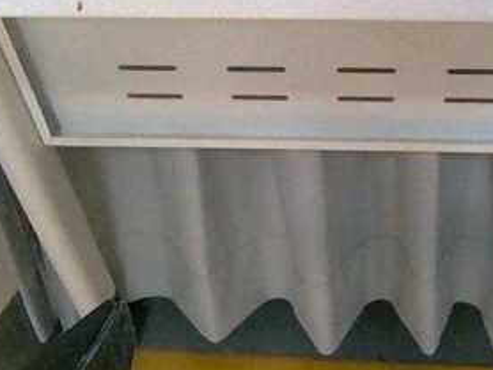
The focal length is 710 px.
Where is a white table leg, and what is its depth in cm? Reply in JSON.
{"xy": [25, 167], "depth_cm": 55.2}
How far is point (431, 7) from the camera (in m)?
0.33
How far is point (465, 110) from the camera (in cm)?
61.7
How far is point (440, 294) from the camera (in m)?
0.80
